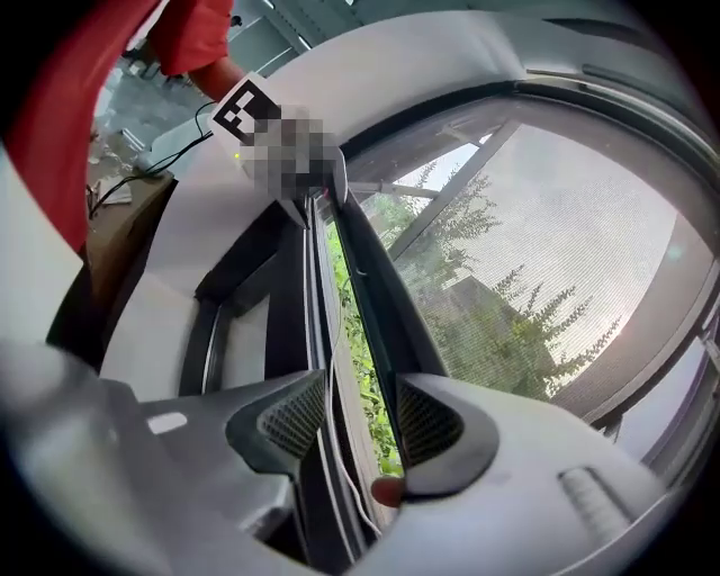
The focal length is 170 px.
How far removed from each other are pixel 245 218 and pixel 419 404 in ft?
1.846

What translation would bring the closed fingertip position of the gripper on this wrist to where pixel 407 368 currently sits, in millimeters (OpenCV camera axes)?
(40, 1, 2)

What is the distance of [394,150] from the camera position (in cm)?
35.0

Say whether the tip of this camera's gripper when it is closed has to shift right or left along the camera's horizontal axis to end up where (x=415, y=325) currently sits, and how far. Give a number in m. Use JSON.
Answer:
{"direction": "right", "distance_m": 0.048}

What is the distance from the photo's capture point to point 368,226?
16.8 centimetres

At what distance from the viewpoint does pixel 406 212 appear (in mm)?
522

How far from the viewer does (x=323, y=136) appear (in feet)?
0.535

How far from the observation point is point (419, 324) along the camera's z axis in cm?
11.8

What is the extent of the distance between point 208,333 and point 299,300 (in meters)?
0.691

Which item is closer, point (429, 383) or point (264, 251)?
point (429, 383)

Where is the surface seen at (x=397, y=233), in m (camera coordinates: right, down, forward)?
(0.137, -0.196, 0.579)

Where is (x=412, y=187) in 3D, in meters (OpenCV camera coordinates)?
(0.160, -0.305, 0.456)

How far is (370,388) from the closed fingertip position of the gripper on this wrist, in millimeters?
376

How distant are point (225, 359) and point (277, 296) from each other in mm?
612

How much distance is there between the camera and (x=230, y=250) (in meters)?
0.477

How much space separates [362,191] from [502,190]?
0.393 m

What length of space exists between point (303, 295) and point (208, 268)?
587 mm

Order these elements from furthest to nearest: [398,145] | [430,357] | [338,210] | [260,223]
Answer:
[260,223], [398,145], [338,210], [430,357]

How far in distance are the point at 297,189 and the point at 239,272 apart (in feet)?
1.635

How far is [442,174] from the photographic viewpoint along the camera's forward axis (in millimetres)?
442

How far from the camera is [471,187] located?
42.2 cm

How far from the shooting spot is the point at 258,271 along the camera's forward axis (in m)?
0.552

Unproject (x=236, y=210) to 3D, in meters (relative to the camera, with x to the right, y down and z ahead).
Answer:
(-0.343, -0.220, 0.397)

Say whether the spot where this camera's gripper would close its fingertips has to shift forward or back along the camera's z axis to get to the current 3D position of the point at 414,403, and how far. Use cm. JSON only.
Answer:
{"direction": "back", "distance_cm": 2.7}

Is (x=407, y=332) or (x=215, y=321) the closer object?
(x=407, y=332)

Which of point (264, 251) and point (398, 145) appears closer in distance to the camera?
point (398, 145)

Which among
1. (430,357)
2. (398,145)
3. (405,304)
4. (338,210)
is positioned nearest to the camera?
(430,357)
